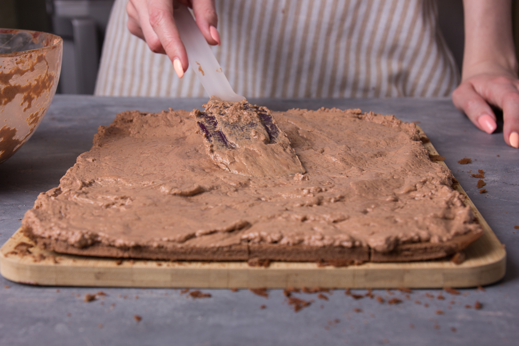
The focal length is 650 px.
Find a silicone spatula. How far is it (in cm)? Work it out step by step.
Location: (202, 56)
Edge pixels: (175, 1), (230, 101)
Apparent size = sqrt((230 - 175)^2 + (101 - 1)^2) = 114 px
Real size ≈ 10.0 cm
Depth = focal length * real size / apparent size = 650 * 10.0 / 114 = 57.0 cm
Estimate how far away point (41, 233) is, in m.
0.40
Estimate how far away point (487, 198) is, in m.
0.49
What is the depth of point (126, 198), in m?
0.44
